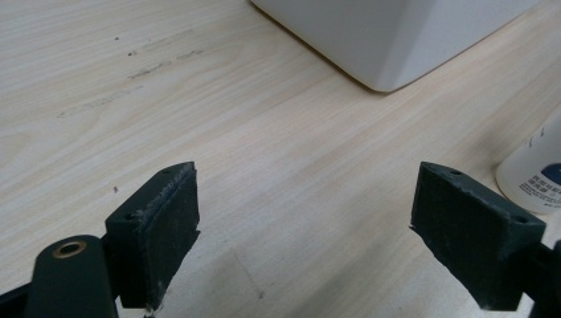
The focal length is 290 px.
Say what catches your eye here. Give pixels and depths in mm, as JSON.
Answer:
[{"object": "bottle", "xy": [533, 172], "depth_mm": 126}]

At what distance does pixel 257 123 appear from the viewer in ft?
0.54

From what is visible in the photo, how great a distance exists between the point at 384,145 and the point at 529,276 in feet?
0.34

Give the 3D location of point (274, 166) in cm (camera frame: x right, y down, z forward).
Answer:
(-0.3, 0.4, 15.0)

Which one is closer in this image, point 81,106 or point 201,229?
point 201,229

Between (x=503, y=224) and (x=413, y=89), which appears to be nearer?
(x=503, y=224)

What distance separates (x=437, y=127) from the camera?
169mm

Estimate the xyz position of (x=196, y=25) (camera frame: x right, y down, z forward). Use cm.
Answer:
(-6.5, -10.3, 22.1)

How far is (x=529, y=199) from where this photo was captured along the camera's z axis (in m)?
0.13

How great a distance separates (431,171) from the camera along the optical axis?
0.09 meters

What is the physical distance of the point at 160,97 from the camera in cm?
17.5

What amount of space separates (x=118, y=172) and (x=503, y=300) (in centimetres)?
15.7

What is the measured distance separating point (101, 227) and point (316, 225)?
97 millimetres

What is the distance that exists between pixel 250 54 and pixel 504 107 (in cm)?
17.0

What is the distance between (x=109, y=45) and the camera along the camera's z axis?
20.3 cm

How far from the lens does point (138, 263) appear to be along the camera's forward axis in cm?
6.3

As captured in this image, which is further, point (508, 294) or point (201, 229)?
point (201, 229)

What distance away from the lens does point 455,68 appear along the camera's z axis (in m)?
0.20
